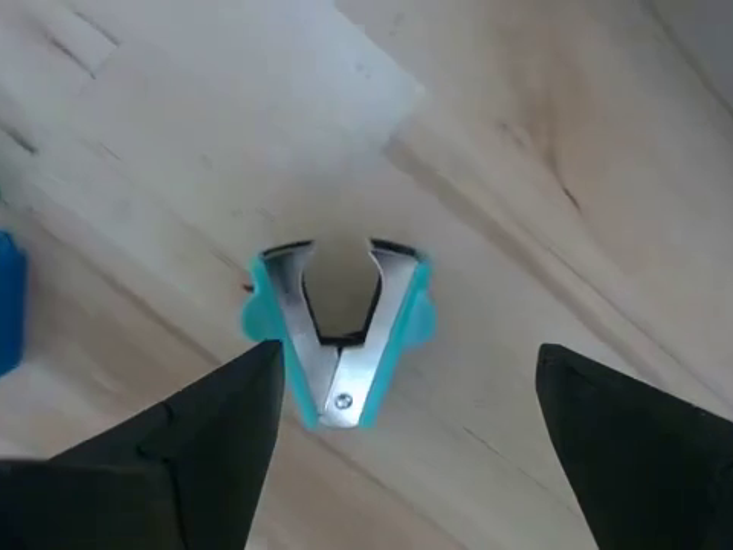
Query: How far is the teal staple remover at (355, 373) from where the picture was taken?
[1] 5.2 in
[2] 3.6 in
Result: 1
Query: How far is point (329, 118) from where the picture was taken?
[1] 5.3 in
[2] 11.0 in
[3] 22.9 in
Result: 1
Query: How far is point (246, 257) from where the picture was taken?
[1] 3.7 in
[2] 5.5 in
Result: 2
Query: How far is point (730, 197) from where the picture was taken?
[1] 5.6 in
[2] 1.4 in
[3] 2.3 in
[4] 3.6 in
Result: 1
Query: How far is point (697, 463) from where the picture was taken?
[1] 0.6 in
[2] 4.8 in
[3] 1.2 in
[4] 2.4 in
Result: 4
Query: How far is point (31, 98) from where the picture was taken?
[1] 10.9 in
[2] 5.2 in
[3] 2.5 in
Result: 2
